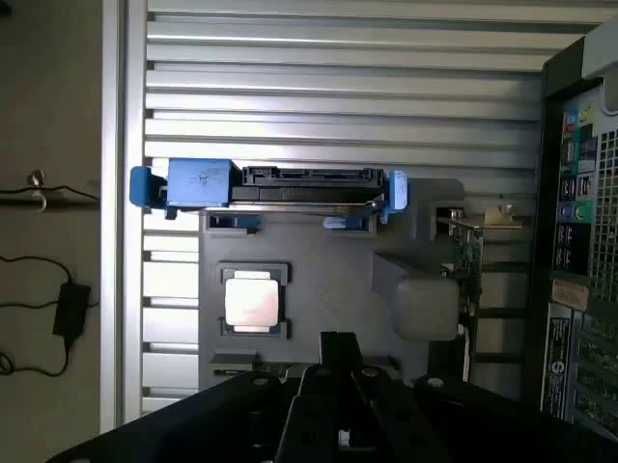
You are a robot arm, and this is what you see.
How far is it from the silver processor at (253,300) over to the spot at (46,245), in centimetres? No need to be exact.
Approx. 119 centimetres
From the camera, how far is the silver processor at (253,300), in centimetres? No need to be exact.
Approx. 30 centimetres
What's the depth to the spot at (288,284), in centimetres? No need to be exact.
Approx. 31 centimetres
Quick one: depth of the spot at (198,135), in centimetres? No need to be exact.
Approx. 32 centimetres
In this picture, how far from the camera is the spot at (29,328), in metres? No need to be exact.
Approx. 1.22 metres
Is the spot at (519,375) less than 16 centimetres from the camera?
No
